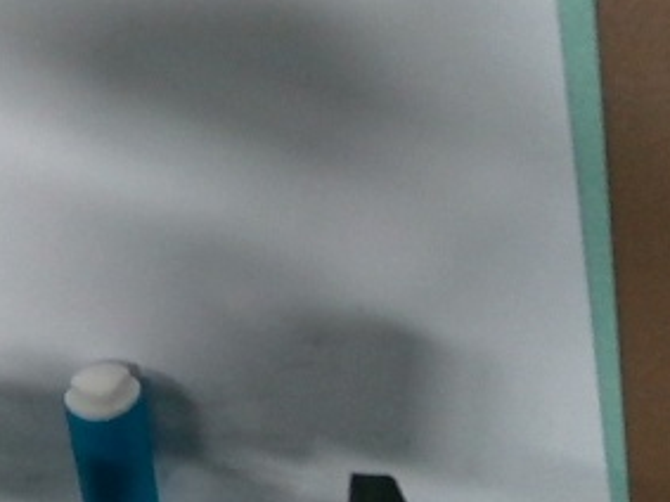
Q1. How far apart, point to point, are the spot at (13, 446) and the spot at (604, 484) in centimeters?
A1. It comes to 12.3 cm.

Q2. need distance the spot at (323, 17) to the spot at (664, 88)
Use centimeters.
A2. Around 6.3 cm.

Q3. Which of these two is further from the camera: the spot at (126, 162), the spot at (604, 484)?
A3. The spot at (604, 484), I'd say.

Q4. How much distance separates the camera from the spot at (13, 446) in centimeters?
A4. About 19.1 cm.

